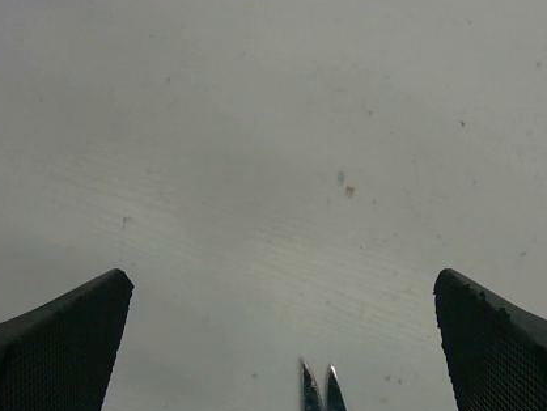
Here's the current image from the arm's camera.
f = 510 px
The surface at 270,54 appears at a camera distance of 34.4 centimeters.
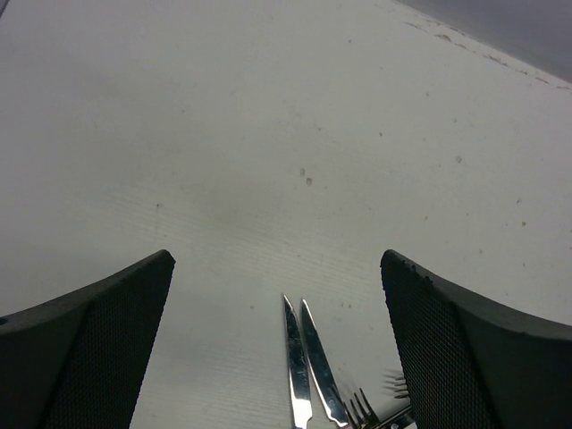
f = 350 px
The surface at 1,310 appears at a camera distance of 27.1 centimeters.
